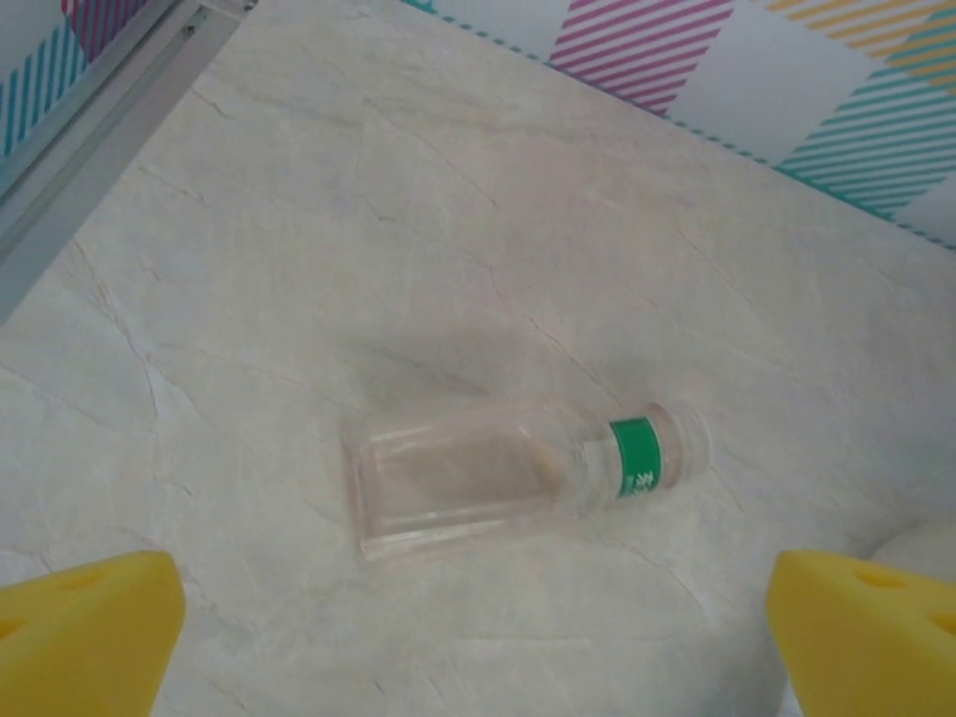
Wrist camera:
1. In a mirror-image copy of this photo, is the frame rail @ column 90, row 120 to the right or left of the green-banded bottle @ column 508, row 478?
A) right
B) left
A
2. Were the frame rail @ column 90, row 120 swapped with the green-banded bottle @ column 508, row 478, would the frame rail @ column 90, row 120 move toward the left side of the frame?
A) no
B) yes
A
